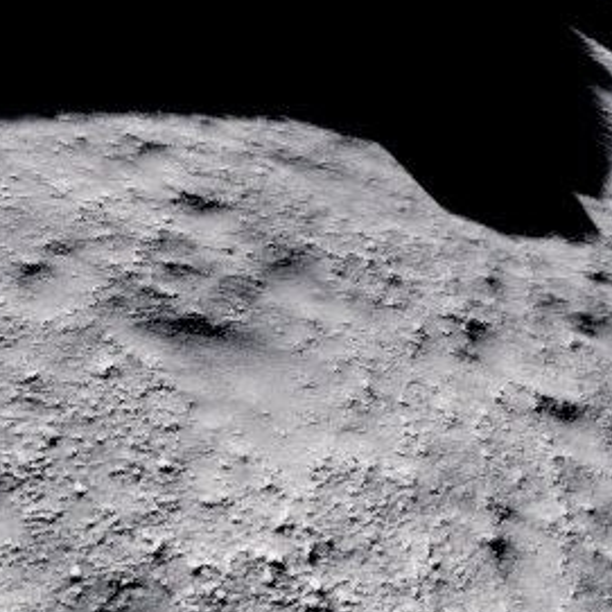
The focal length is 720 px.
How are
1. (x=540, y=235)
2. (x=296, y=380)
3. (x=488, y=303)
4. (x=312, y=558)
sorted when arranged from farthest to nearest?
(x=540, y=235) > (x=488, y=303) > (x=296, y=380) > (x=312, y=558)

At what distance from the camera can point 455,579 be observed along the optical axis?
5.65 m

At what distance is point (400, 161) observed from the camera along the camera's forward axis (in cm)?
1132

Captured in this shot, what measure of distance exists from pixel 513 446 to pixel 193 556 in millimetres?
3440

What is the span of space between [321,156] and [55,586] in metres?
7.05

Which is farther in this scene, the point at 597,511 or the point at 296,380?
the point at 597,511

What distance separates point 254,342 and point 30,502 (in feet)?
8.09

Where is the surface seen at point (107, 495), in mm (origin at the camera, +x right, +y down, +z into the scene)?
(-1267, 1141, 4775)

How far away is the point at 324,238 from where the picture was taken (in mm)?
8367

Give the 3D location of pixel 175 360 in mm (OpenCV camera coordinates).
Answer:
(-1059, 395, 5871)

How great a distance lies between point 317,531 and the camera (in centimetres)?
537

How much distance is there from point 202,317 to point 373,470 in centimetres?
182

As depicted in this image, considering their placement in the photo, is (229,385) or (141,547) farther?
(229,385)

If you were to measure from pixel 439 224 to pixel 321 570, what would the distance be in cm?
594

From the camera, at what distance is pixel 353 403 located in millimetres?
6529

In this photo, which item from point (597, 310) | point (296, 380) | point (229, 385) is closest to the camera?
point (229, 385)

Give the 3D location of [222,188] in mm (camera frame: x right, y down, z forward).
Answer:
(-970, -1352, 8148)

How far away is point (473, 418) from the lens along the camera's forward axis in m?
7.13

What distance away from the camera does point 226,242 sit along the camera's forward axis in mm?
7382

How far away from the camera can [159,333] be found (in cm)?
600

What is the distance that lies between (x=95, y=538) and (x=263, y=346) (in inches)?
92.8

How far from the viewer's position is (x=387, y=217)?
31.3ft

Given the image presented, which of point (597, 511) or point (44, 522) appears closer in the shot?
point (44, 522)
